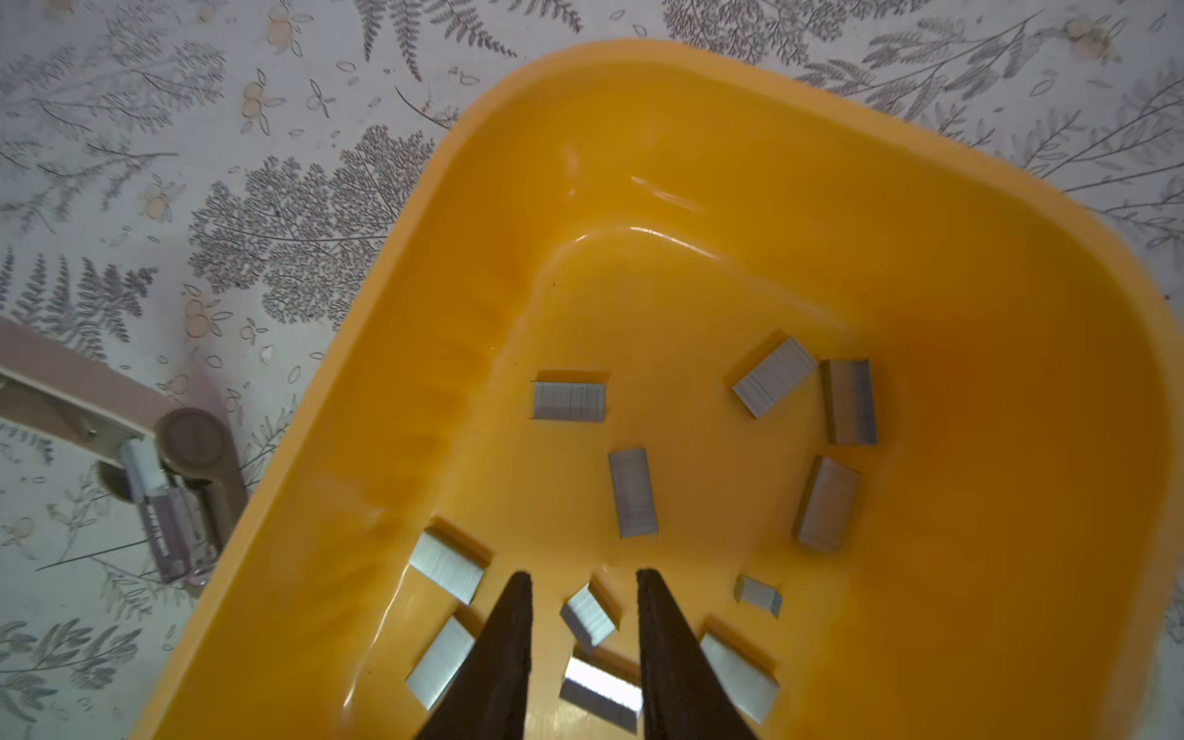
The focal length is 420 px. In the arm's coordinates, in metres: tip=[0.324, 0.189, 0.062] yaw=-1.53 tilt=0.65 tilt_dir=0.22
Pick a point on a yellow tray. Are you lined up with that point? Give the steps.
Yellow tray: at (660, 206)
Where the gripper would land if it went straight down: (600, 540)
Gap right in the image ≈ 0.023 m
Gap up in the image ≈ 0.106 m
Image right, in the arm's axes = (cos(yaw), sin(yaw)) = (cos(-1.53), sin(-1.53)) = (0.041, -0.999)
Image up, in the arm's axes = (-sin(yaw), cos(yaw)) = (0.999, 0.041)
Move = gap right × image right + gap up × image up = 0.023 × (0.041, -0.999) + 0.106 × (0.999, 0.041) = (0.107, -0.019) m
New position = tip + move = (0.324, 0.189) + (0.107, -0.019) = (0.431, 0.170) m
Distance to move = √(0.107² + (-0.019)²) = 0.109 m
Lined up (within 0.02 m)? 0.109 ≥ 0.02, so no
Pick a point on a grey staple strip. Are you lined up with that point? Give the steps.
Grey staple strip: at (787, 365)
Where the gripper would land if it went straight down: (600, 540)
Gap right in the image ≈ 0.064 m
Gap up in the image ≈ 0.054 m
Image right, in the arm's axes = (cos(yaw), sin(yaw)) = (cos(-1.53), sin(-1.53)) = (0.041, -0.999)
Image up, in the arm's axes = (-sin(yaw), cos(yaw)) = (0.999, 0.041)
Move = gap right × image right + gap up × image up = 0.064 × (0.041, -0.999) + 0.054 × (0.999, 0.041) = (0.057, -0.062) m
New position = tip + move = (0.324, 0.189) + (0.057, -0.062) = (0.381, 0.127) m
Distance to move = √(0.057² + (-0.062)²) = 0.084 m
Lined up (within 0.02 m)? 0.084 ≥ 0.02, so no
